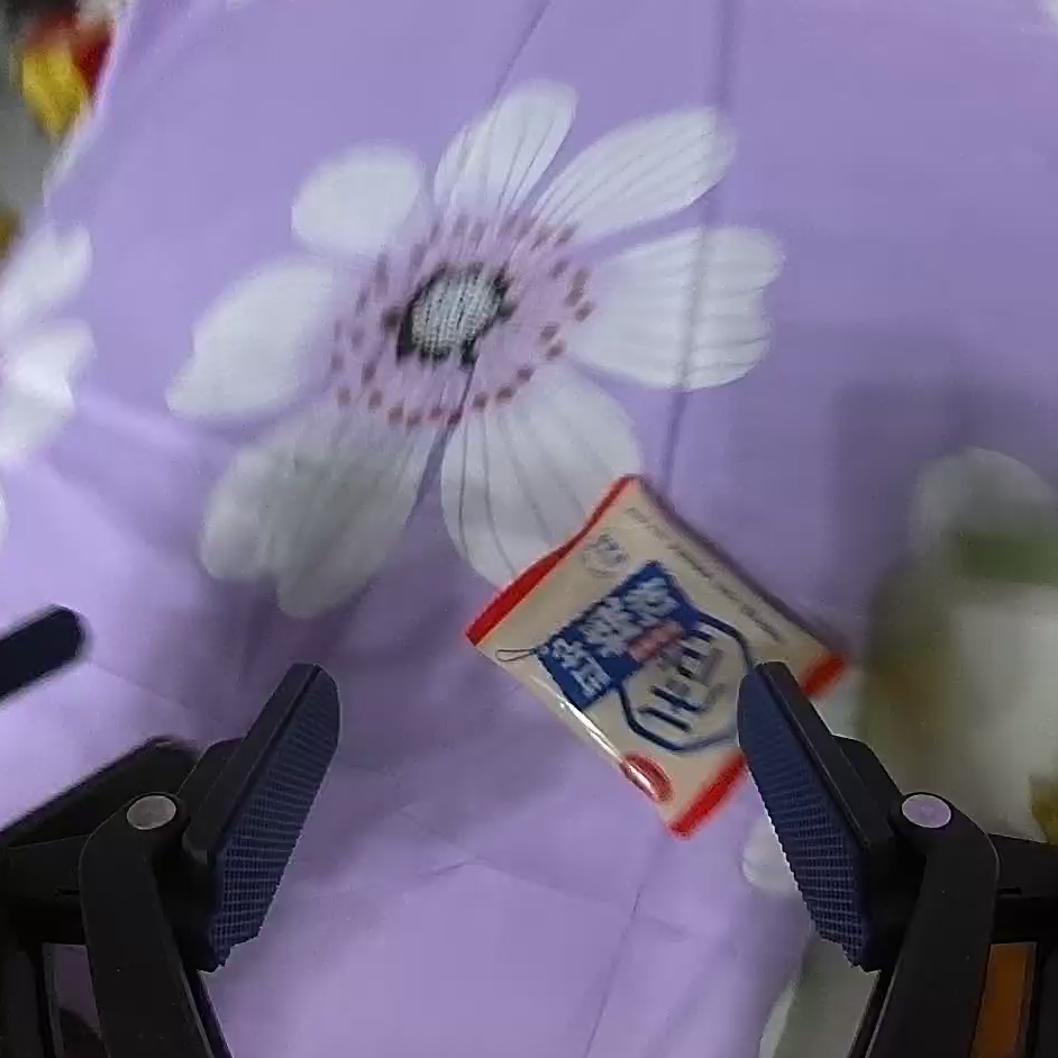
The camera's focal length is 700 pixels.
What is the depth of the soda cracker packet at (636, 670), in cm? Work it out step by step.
Physical size ≈ 6.9 cm
Opposite edges: (577, 733), (732, 569)
Apparent size = sqrt((732 - 577)^2 + (733 - 569)^2) = 226 px
Distance = focal length * physical size / apparent size = 700 * 6.9 / 226 = 21.4 cm
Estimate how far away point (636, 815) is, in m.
0.190
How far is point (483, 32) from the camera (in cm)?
30.9
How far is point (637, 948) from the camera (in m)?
0.175
